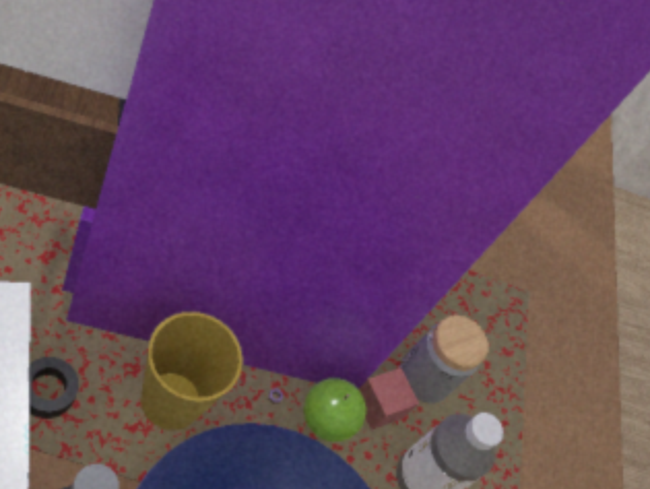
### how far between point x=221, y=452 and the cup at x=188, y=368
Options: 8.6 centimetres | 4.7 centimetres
8.6 centimetres

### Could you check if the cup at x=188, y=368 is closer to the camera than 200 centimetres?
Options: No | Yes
Yes

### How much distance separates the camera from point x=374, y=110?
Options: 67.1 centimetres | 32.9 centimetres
67.1 centimetres

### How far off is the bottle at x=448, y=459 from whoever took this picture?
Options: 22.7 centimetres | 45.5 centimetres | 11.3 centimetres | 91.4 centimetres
91.4 centimetres

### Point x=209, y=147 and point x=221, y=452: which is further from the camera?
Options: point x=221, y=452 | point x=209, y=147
point x=221, y=452

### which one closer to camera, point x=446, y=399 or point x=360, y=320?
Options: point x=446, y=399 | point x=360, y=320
point x=360, y=320

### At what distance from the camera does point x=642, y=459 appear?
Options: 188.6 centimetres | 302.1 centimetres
188.6 centimetres

